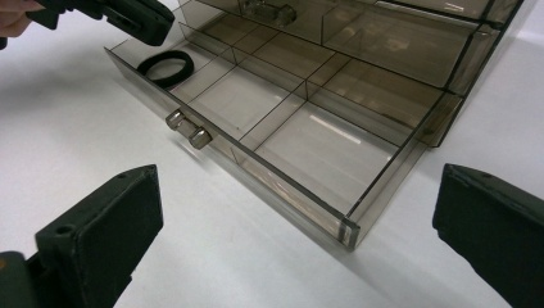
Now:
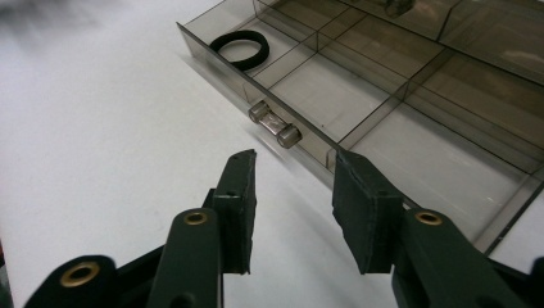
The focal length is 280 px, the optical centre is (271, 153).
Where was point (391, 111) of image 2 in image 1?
[298, 109]
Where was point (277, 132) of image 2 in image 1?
[189, 136]
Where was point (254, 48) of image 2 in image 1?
[180, 65]
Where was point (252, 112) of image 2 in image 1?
[168, 120]
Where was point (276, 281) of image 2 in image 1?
[187, 269]
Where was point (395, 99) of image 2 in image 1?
[300, 98]
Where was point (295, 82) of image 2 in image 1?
[216, 93]
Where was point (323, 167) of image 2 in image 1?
[236, 164]
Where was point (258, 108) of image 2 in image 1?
[173, 117]
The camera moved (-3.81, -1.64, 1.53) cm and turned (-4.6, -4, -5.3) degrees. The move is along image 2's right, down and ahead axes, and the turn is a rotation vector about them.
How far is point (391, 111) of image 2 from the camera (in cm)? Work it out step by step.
Same point in image 1: (298, 109)
Lens distortion: small
Corrected for the turn = (298, 109) rotated by (4.6, 4, 5.3) degrees = (324, 89)
Shift in x = 324 − 391 = -67 px
Pixels from centre = 324 − 271 = 53 px
Depth = (focal length × move right − pixels from centre × move ahead) ÷ shift = (280 × (-3.81) − 53 × 1.53) ÷ (-67) = (-1066.8 − 81.09) ÷ (-67) = -1147.89 ÷ (-67) = 17.1 cm
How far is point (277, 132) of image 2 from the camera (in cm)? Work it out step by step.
Same point in image 1: (189, 136)
Lens distortion: small
Corrected for the turn = (189, 136) rotated by (4.6, 4, 5.3) degrees = (212, 107)
Shift in x = 212 − 277 = -65 px
Pixels from centre = 212 − 271 = -59 px
Depth = (focal length × move right − pixels from centre × move ahead) ÷ shift = (280 × (-3.81) − (-59) × 1.53) ÷ (-65) = (-1066.8 − (-90.27)) ÷ (-65) = -976.53 ÷ (-65) = 15.0 cm
